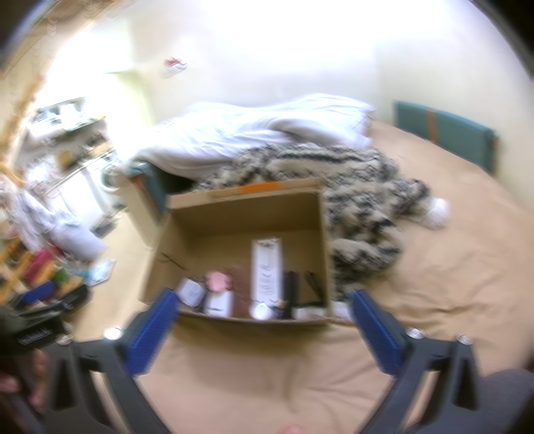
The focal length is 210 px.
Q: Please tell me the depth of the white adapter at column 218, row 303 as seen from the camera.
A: Roughly 324 mm from the viewpoint.
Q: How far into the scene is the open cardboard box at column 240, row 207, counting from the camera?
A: About 343 mm.
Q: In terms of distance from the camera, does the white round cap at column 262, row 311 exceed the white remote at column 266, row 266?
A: No.
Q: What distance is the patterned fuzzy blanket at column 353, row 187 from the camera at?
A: 422 mm, roughly.
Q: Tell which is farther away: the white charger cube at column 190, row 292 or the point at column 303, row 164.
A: My answer is the point at column 303, row 164.
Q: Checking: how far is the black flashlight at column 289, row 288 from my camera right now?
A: It's about 315 mm away.
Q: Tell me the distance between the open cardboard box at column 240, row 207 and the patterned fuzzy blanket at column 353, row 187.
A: About 259 mm apart.
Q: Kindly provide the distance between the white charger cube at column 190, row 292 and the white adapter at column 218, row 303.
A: Roughly 54 mm in a straight line.
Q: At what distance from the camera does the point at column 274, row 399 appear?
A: The point at column 274, row 399 sits about 200 mm away.
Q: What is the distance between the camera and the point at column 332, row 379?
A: Roughly 207 mm.
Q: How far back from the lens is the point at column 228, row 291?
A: It's 340 mm away.
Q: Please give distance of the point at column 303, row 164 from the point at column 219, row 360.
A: 479 mm
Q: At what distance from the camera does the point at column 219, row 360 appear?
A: The depth is 260 mm.
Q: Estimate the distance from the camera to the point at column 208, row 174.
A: Depth: 660 mm.
